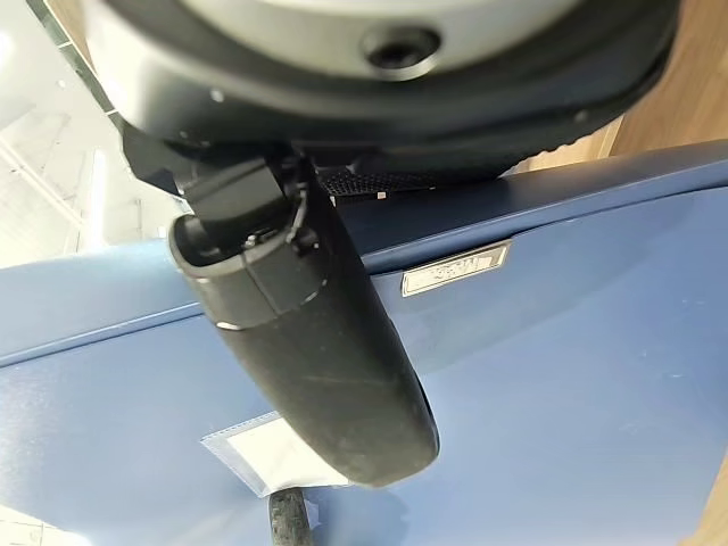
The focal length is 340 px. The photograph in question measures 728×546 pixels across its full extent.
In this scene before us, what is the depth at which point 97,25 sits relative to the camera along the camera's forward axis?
0.042 m

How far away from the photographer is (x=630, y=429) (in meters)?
0.175

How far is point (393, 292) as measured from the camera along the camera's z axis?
0.106 m

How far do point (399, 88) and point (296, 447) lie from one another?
153 mm

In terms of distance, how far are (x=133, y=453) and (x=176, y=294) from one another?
0.074 m

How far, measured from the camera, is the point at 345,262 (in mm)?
62

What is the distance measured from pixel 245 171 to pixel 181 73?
14 millimetres

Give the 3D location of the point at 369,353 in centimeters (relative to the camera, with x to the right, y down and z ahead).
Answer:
(0.1, 1.3, 6.7)

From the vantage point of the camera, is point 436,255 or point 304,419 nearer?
point 304,419

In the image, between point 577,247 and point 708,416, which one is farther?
point 708,416

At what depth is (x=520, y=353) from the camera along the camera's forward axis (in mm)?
131

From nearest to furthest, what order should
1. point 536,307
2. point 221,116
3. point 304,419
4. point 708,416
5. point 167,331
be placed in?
point 221,116 < point 304,419 < point 167,331 < point 536,307 < point 708,416

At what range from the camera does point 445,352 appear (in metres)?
0.125

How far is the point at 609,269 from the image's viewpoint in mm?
115

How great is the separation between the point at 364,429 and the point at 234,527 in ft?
0.519

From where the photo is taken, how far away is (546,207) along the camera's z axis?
0.099 meters

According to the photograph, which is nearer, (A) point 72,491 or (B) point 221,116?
(B) point 221,116

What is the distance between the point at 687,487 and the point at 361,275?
30.5cm

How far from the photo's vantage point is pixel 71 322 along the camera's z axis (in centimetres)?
9.8

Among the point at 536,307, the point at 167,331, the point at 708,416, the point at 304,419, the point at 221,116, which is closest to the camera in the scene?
the point at 221,116

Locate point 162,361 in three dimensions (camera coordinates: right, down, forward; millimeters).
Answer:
(-60, 23, 103)

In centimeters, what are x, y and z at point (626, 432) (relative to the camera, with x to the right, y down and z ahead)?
(13.5, 7.6, 17.6)

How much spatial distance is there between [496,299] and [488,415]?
0.210 feet
